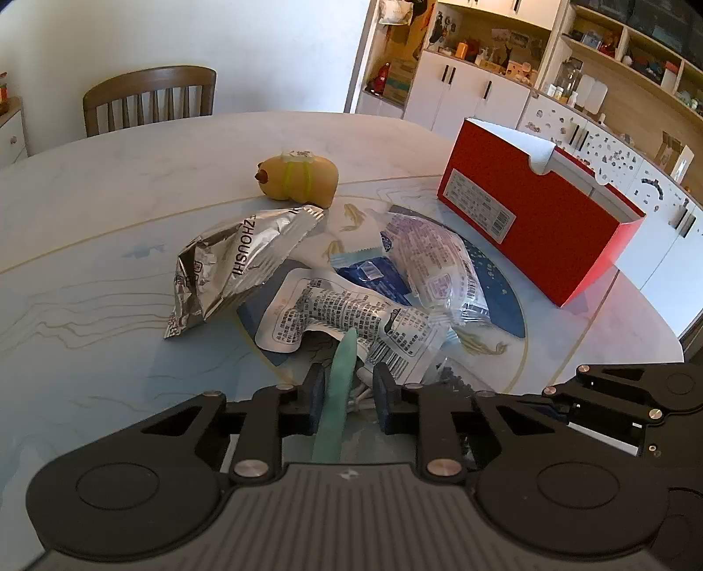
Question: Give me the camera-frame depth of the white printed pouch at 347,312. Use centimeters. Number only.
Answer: 19

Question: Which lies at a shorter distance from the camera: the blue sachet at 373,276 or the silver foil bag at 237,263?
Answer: silver foil bag

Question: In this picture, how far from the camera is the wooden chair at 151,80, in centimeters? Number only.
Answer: 71

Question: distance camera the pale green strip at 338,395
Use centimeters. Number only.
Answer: 13

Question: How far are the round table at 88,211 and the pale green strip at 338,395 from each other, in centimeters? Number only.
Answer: 29

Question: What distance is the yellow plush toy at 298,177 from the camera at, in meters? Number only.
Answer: 0.28

